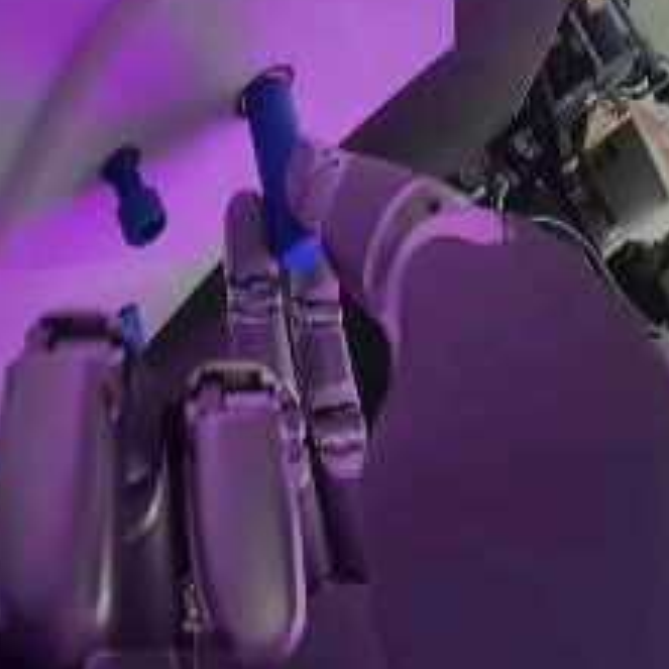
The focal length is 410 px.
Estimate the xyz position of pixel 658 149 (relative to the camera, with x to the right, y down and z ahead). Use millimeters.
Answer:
(1180, -570, 1147)

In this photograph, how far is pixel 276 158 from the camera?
122 mm

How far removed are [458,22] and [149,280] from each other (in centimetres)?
18.3

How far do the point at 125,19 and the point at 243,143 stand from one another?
7.6 centimetres

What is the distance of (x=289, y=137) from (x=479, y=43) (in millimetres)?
175

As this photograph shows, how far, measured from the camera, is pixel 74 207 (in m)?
0.106

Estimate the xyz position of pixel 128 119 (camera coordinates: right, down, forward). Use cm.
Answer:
(-5.4, -4.4, 9.5)

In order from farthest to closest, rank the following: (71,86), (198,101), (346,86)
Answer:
(346,86) → (198,101) → (71,86)

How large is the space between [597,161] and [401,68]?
1.490 m

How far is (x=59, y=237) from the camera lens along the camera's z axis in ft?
0.363

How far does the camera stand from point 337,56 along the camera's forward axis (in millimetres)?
141

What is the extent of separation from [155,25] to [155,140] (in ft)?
0.116

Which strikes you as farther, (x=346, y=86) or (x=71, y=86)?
(x=346, y=86)

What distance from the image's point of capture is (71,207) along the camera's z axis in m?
0.104

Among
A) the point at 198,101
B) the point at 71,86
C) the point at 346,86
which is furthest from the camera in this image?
the point at 346,86

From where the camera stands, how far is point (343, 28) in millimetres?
129

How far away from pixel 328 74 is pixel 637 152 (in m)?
1.573

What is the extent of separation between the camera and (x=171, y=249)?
18.0 centimetres

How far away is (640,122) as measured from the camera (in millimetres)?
1163

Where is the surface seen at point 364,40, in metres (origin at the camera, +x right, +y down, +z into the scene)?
(0.009, -0.091, 0.144)

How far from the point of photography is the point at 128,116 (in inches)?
3.71
